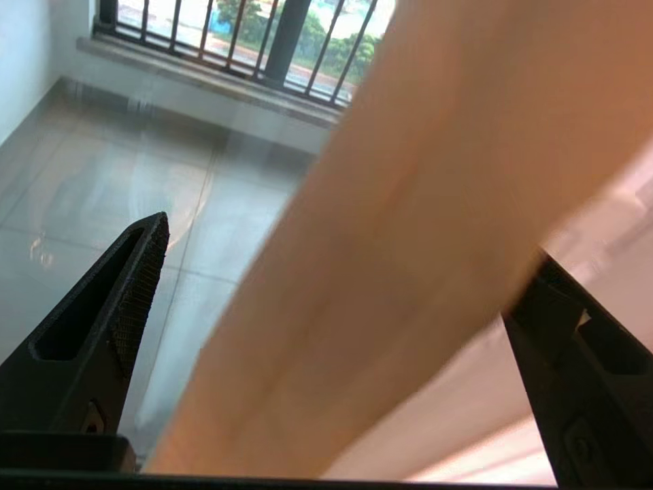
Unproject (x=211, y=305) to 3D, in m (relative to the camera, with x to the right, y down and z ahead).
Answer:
(-0.383, 0.202, 1.426)

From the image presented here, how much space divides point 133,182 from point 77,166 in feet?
0.670

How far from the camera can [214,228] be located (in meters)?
1.640

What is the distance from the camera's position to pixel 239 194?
1.779 metres

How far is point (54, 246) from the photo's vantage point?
1.326 metres

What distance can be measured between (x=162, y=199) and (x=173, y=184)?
0.339 ft

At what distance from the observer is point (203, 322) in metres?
1.376

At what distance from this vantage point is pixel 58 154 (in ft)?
5.082

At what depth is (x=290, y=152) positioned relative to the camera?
202.0 cm

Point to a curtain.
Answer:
[396, 238]

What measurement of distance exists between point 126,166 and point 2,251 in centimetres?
54.6

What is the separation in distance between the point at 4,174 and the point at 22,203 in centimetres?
12.3

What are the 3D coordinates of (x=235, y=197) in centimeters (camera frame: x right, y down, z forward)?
(-37.8, -19.5, 177.3)

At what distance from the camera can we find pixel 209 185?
1.752 metres

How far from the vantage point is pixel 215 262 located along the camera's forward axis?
154.4 cm
